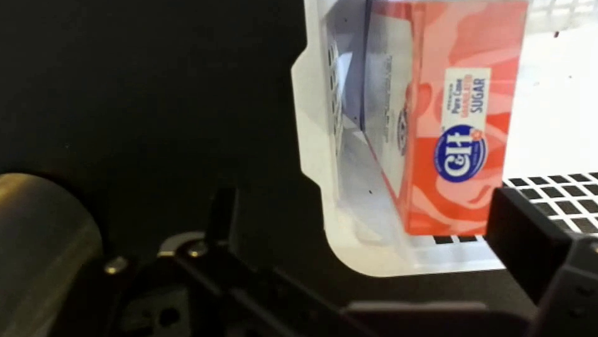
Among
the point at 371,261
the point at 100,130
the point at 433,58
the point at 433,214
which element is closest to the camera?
the point at 433,58

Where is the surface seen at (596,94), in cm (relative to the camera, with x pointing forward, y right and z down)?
(34.7, 21.7, -5.4)

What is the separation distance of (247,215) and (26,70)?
210 millimetres

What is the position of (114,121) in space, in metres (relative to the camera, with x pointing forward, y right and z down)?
(0.366, -0.149, -0.038)

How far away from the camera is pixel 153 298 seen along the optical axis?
4.34 inches

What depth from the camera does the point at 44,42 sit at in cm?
34.5

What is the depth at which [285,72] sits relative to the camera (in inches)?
13.74

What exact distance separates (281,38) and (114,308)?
0.915 feet

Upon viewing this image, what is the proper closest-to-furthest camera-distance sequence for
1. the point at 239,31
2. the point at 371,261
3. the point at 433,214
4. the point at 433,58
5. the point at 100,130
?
1. the point at 433,58
2. the point at 433,214
3. the point at 371,261
4. the point at 239,31
5. the point at 100,130

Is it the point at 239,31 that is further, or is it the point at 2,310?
the point at 239,31

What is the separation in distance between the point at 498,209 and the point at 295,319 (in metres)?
0.10

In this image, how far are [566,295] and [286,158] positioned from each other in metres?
0.29

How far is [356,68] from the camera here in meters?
0.34

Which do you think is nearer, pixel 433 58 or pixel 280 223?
pixel 433 58

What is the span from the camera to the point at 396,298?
41.5 cm

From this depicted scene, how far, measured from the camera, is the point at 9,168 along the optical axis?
0.38 metres

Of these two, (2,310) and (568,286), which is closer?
(568,286)

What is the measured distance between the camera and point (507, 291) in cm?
40.7

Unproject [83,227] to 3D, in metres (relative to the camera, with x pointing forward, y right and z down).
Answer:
(0.377, -0.179, 0.049)

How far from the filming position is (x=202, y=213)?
39.2 cm

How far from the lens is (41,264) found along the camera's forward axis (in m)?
0.32

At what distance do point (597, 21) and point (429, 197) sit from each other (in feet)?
0.77

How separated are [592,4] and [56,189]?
0.43 metres
